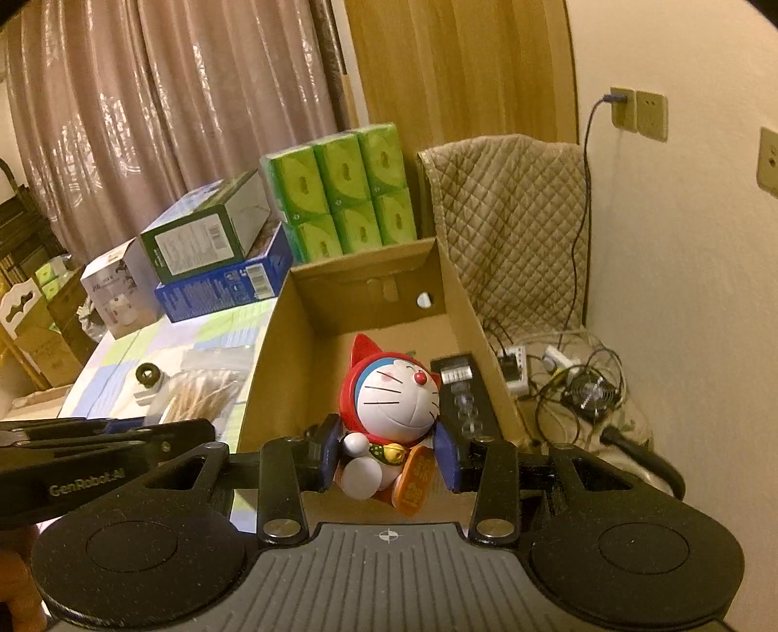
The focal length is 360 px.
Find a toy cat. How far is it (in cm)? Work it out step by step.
Location: (390, 400)
Edge pixels: (381, 499), (393, 352)
Size in the image = sqrt((393 - 381)**2 + (499 - 352)**2) = 147 px
Actual size ~ 5.7 cm
Distance from the camera = focal length * actual size / size in the image = 360 * 5.7 / 147 = 14.0 cm
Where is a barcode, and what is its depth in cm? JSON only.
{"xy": [257, 277], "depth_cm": 65.9}
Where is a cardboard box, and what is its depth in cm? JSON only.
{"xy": [212, 227], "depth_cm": 58.5}
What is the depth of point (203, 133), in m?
1.295
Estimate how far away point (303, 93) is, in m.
1.232
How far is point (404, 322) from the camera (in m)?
0.550
